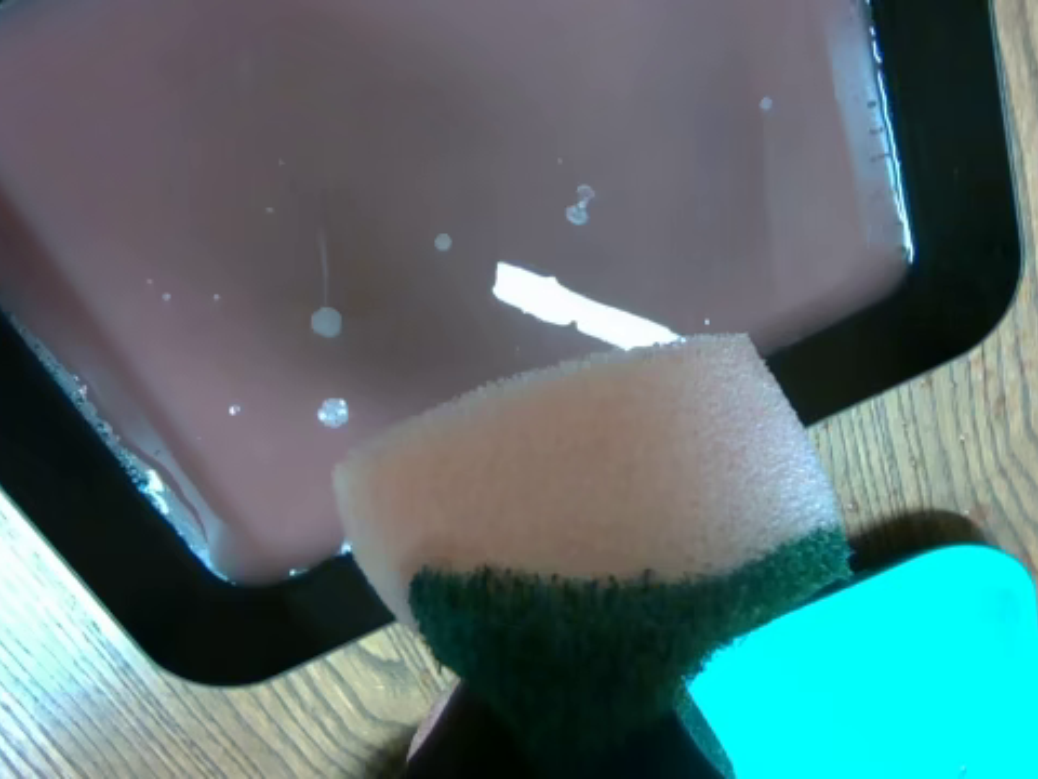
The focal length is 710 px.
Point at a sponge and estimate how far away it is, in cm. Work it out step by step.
Position in the image: (591, 516)
Endpoints: (514, 379), (685, 677)
Span in pixels = √((685 - 514)² + (677 - 379)²) = 344 px
Actual span ≈ 3.5 cm
Distance from the camera = focal length × actual span / span in pixels = 710 × 3.5 / 344 = 7.2 cm
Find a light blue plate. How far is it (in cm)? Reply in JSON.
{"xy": [885, 684], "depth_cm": 30.4}
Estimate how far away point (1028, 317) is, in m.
0.254
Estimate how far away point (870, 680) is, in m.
0.302
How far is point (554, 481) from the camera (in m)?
0.070
